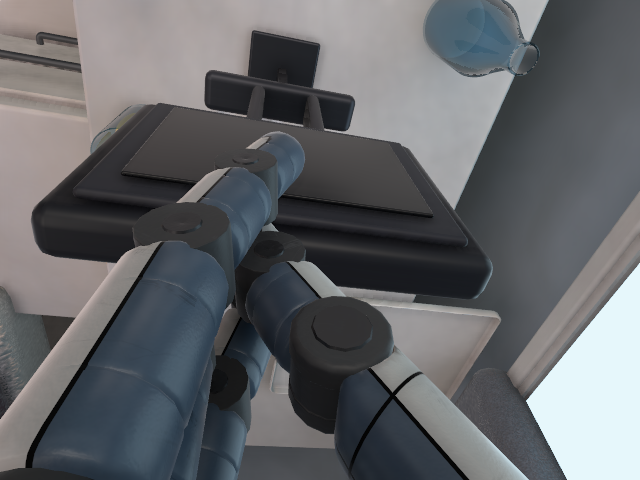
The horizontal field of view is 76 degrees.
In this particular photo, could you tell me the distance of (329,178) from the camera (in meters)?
0.264

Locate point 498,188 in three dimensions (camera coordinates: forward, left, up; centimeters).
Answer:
(138.3, -60.2, 17.4)

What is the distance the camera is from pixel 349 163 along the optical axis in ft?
0.965

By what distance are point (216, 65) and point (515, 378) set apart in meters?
0.962

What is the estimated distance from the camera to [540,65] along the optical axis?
1.244 metres

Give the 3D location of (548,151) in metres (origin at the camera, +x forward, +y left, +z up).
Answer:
(1.164, -0.649, 0.251)

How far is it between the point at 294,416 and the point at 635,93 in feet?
4.043

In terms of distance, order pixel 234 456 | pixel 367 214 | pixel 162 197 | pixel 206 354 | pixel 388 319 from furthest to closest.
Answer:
pixel 388 319, pixel 367 214, pixel 162 197, pixel 234 456, pixel 206 354

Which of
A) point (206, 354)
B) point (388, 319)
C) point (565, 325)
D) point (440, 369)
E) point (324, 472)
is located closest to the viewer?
point (206, 354)

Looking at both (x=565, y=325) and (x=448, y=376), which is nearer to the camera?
(x=565, y=325)

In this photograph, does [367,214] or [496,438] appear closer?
[367,214]

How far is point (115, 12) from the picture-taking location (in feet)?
2.025

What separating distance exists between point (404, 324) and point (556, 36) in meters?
0.943

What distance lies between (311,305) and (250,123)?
0.266 metres

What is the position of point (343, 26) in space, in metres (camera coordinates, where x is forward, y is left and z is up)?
(0.648, -0.037, 0.338)

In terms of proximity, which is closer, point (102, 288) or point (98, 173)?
point (102, 288)

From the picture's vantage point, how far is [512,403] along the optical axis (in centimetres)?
96.2

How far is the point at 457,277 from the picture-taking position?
9.20 inches

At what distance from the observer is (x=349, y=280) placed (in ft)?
0.750

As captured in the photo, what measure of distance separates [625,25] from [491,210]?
61.5 centimetres

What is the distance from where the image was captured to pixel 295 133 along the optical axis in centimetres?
32.8

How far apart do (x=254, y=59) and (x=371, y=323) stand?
26.03 inches

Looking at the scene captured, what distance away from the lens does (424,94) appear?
2.361 ft
